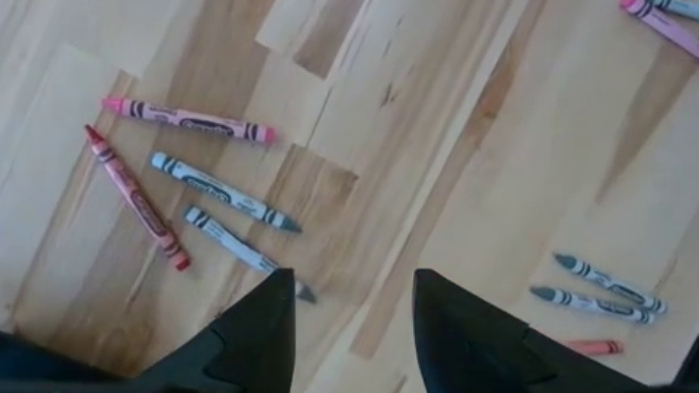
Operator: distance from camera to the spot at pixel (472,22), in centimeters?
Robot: 28.5 cm
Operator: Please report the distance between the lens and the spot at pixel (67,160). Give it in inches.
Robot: 9.5 in
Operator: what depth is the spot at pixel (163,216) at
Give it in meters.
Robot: 0.256 m
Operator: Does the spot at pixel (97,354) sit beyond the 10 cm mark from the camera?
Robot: yes
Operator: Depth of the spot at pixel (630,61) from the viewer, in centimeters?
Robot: 31.1 cm
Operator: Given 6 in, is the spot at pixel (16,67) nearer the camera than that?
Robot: no
